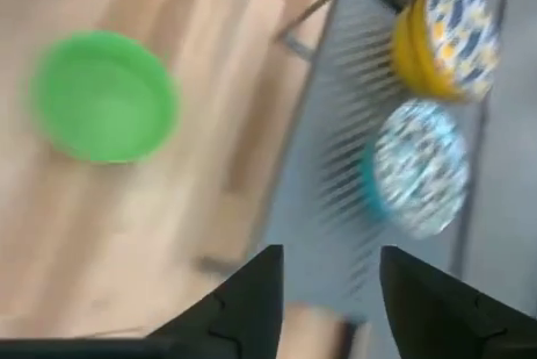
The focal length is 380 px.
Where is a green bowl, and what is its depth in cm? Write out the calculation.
Pixel: (102, 92)
Edge pixels: (30, 97), (176, 97)
Apparent size = 176 - 30 = 146 px
True size ≈ 13.1 cm
Distance = focal length · true size / apparent size = 380 · 13.1 / 146 = 34.1 cm
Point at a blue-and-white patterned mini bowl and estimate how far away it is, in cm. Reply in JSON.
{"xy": [416, 169], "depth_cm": 39.8}
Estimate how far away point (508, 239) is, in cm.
228.3
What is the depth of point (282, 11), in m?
0.496
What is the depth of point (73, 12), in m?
0.367
